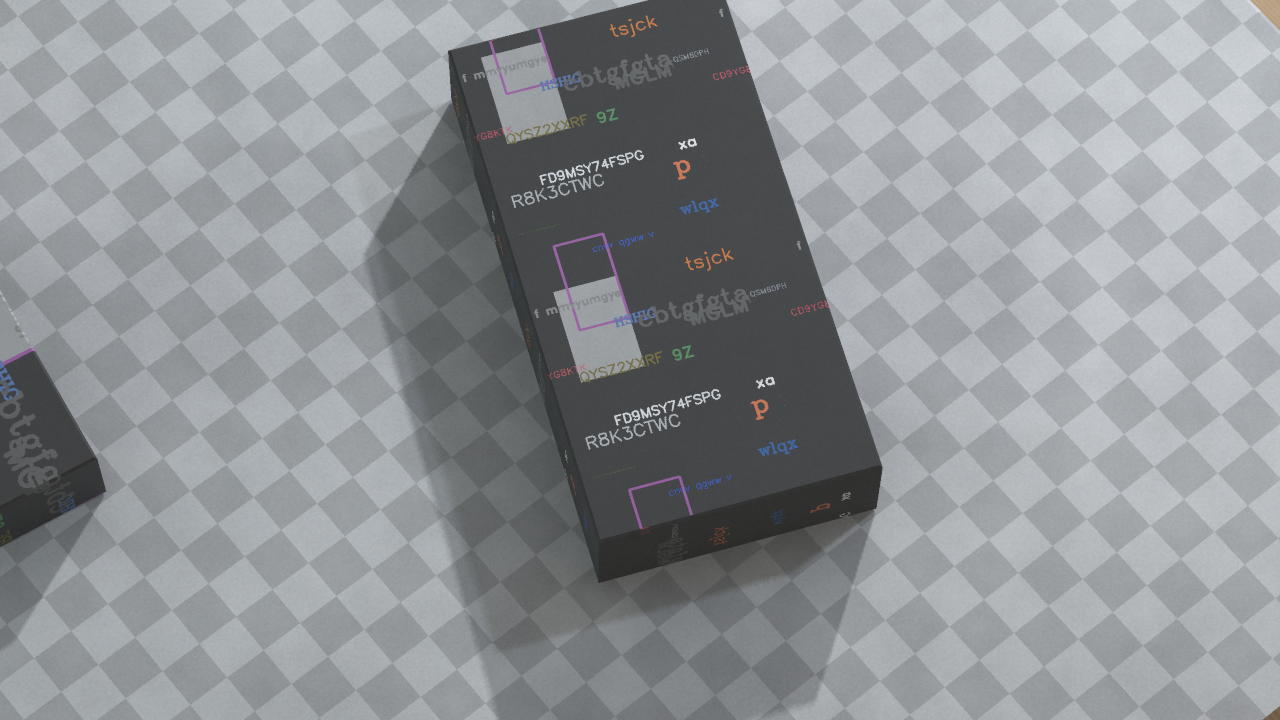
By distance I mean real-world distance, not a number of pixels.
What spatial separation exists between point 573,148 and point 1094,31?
0.183 metres

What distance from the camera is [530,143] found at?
139.7cm

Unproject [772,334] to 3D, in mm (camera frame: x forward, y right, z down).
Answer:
(1372, 41, -8)

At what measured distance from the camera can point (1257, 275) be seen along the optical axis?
1.420 m

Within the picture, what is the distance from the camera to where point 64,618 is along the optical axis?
137.1 centimetres

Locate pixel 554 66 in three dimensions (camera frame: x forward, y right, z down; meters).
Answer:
(1.408, -0.027, -0.092)

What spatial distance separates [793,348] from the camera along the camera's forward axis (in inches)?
53.94

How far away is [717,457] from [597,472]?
3.7 centimetres

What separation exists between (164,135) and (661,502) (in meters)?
0.215

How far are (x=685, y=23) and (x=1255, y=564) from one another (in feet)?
0.809

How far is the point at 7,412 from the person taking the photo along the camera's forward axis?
1.367m

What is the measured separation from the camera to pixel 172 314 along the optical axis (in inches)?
55.59

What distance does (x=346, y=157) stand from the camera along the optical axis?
4.706 ft

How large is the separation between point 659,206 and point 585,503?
10.1 centimetres

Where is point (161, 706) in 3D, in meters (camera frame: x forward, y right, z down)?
(1.360, -0.146, 0.105)

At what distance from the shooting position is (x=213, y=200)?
56.21 inches

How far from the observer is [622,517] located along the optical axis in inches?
53.06

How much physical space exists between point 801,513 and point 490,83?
0.169m
